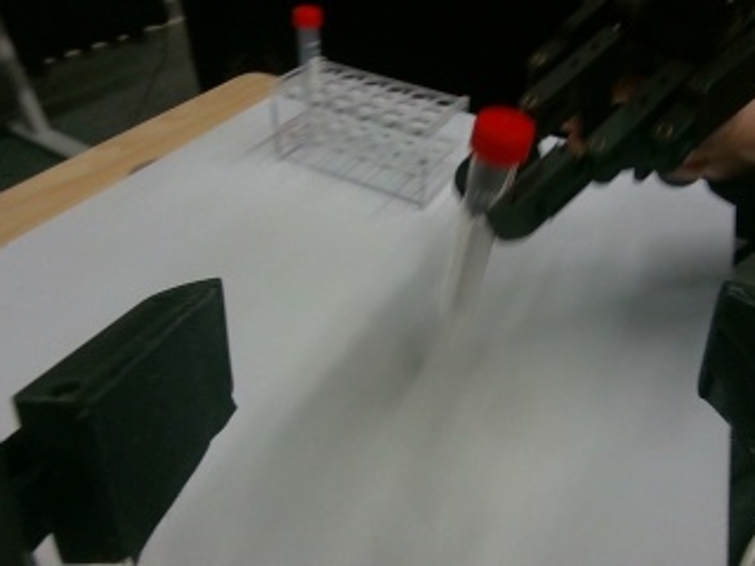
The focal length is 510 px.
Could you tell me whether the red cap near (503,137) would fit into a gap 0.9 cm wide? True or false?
false

